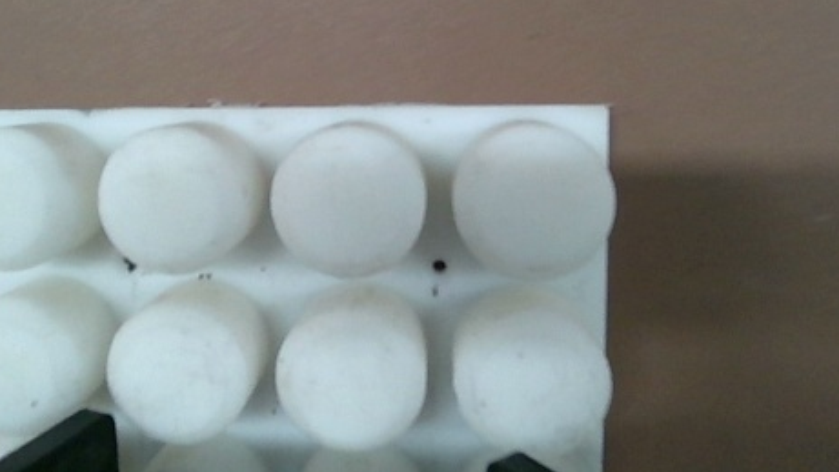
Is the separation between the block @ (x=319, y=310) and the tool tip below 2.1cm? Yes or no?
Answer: No
